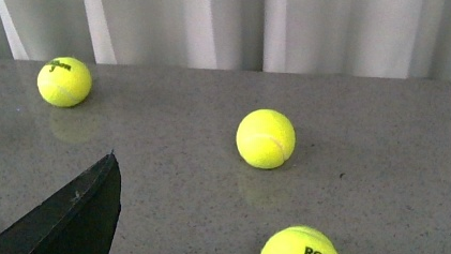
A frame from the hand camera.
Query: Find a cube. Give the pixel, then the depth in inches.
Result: This photo doesn't show any cube.
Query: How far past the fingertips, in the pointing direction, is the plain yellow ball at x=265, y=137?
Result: Approximately 11.5 inches.
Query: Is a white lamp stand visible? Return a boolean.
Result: False
